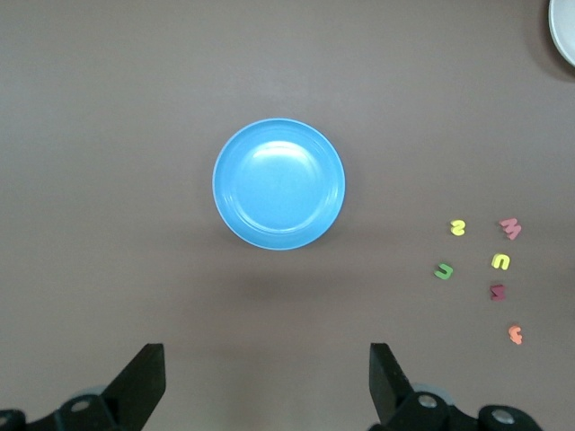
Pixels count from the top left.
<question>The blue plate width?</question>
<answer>197 mm</answer>
